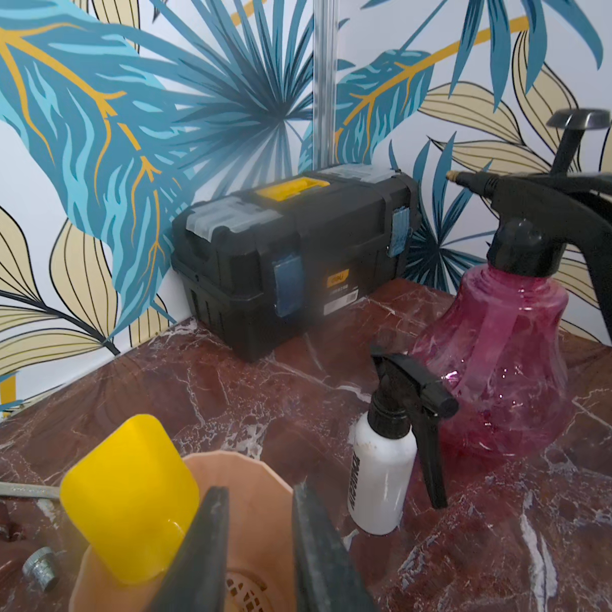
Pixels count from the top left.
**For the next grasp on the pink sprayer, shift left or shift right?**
Right.

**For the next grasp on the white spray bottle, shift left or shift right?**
Right.

